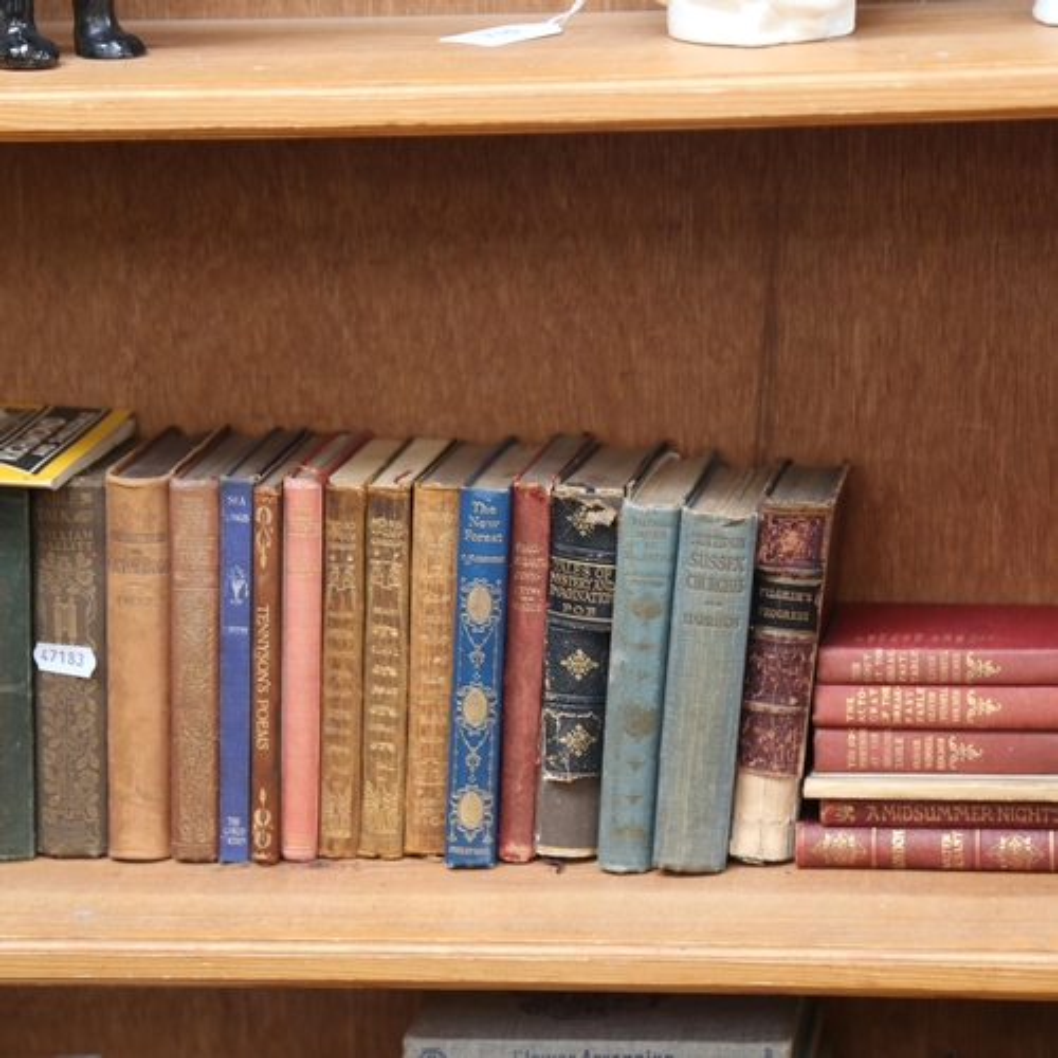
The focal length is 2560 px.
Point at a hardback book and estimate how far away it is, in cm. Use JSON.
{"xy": [240, 640], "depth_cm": 108.5}
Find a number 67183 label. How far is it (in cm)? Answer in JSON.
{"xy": [64, 659], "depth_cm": 109.1}
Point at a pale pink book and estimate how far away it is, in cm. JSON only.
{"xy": [305, 642], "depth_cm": 108.6}
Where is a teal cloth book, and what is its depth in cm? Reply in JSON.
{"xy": [479, 659], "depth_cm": 107.7}
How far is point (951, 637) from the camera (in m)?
1.10
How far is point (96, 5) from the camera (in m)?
1.01
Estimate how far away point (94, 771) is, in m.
1.11
